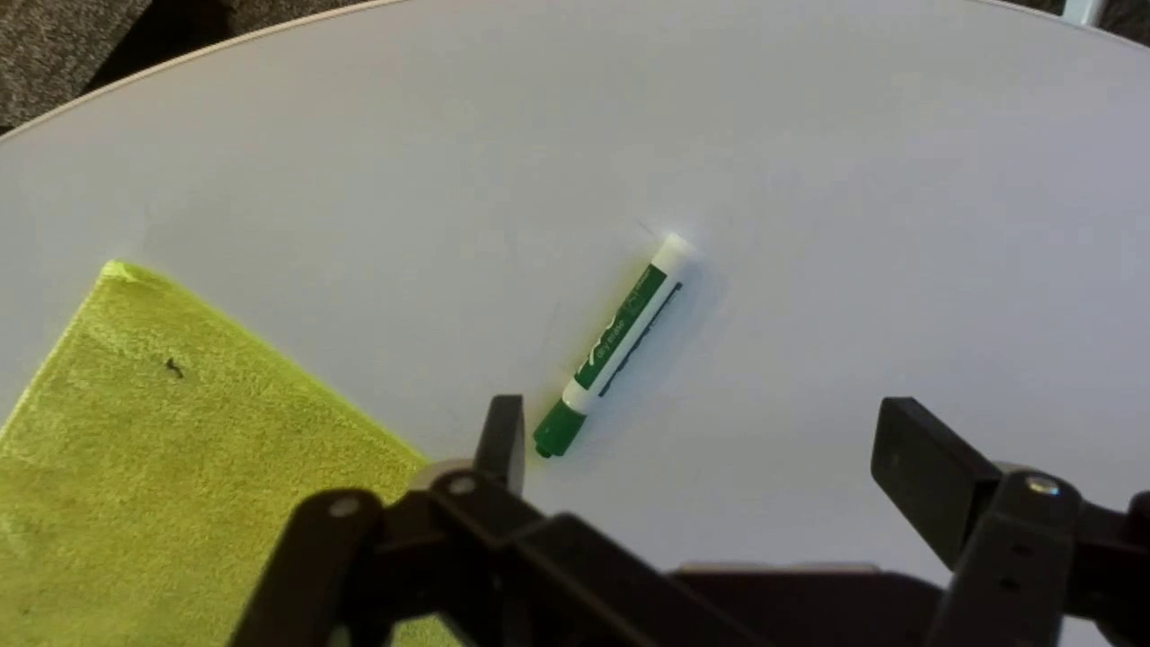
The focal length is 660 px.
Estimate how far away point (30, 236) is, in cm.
27.7
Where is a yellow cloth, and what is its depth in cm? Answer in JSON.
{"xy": [165, 455], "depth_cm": 30.6}
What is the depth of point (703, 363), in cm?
32.2
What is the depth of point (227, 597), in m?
0.332
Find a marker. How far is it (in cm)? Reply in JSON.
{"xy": [660, 281], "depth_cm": 30.3}
